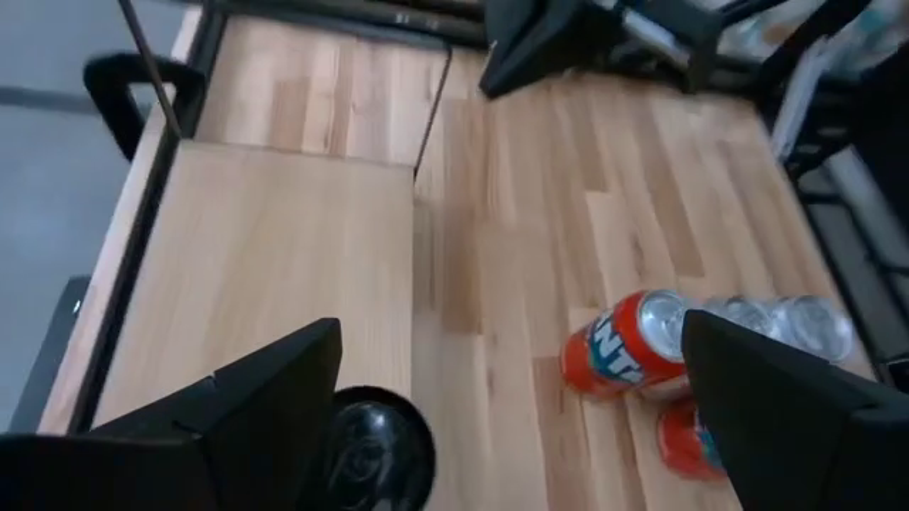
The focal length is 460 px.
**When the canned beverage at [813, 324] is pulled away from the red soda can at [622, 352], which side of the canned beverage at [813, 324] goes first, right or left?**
right

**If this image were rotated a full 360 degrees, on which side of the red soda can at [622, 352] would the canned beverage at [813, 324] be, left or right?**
right

